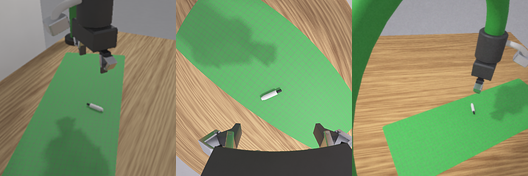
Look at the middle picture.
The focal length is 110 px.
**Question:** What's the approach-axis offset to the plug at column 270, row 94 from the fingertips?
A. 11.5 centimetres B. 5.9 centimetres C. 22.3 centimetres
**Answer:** A.

